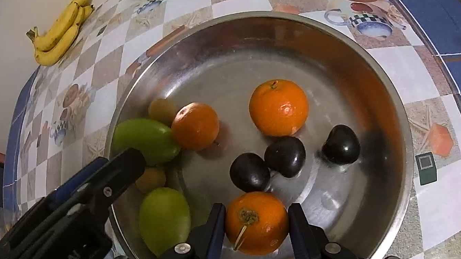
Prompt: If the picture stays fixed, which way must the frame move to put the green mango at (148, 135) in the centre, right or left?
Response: left

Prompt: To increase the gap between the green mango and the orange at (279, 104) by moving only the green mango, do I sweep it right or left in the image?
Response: left

